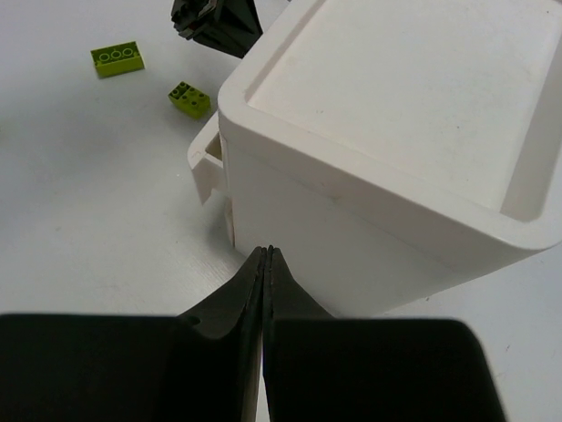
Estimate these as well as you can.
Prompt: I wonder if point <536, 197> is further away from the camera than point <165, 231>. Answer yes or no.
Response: no

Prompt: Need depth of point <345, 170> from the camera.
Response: 18.3 centimeters

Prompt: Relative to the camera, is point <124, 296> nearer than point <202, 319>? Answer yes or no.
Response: no

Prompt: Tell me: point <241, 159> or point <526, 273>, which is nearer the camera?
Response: point <241, 159>

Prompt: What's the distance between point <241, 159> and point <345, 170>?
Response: 7.7 centimeters

